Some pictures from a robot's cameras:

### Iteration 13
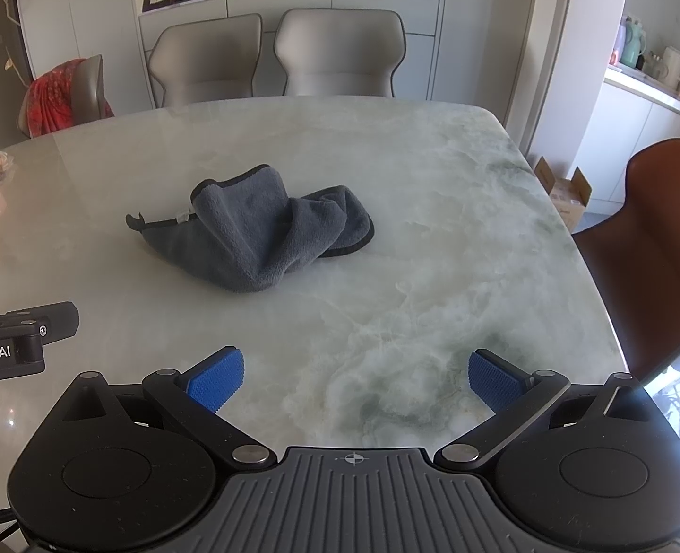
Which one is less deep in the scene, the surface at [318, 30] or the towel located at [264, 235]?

The towel located at [264, 235]

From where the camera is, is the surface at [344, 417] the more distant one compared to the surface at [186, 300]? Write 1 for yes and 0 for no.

0


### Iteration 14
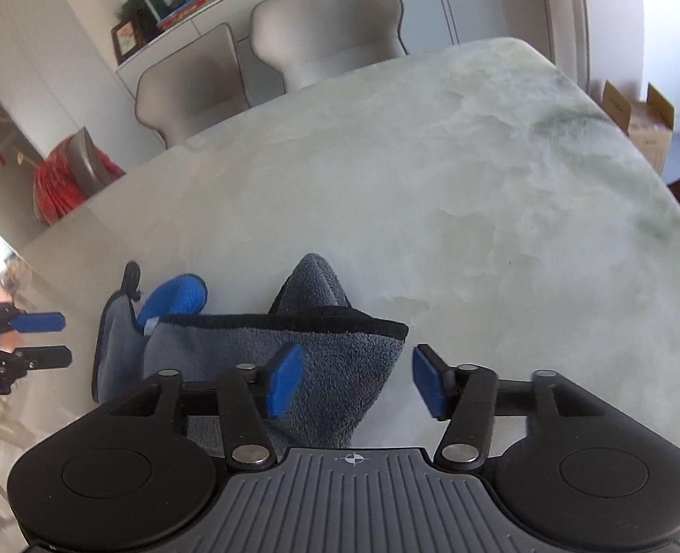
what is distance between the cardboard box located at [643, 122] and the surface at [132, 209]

132.2 centimeters

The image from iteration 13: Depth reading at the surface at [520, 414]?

6.7 centimeters


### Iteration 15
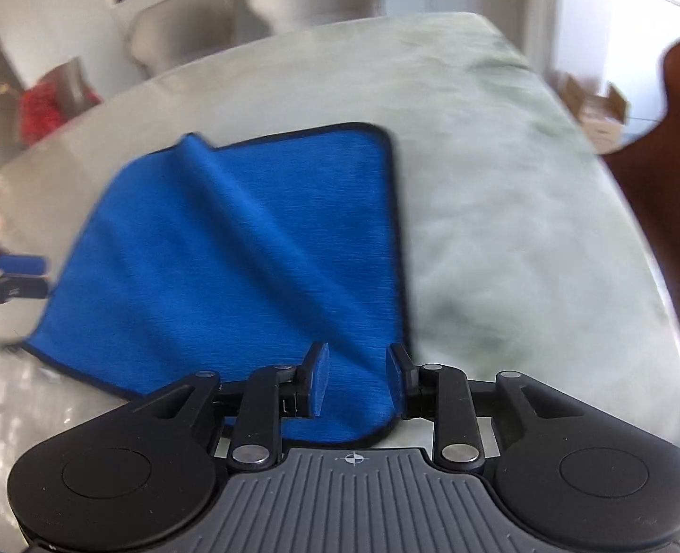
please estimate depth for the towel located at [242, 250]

24.8 centimeters

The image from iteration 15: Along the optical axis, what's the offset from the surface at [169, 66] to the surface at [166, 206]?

-67.7 centimeters

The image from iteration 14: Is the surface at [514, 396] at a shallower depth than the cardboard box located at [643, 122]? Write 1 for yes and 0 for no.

1

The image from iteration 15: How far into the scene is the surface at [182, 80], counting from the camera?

52.3 centimeters

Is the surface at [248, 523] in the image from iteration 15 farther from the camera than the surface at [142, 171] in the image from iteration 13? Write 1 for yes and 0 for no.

0

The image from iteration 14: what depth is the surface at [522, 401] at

7.8 centimeters

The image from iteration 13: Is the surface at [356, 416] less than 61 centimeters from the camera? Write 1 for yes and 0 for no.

1

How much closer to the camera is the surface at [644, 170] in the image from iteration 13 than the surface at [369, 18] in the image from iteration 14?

22.8 centimeters

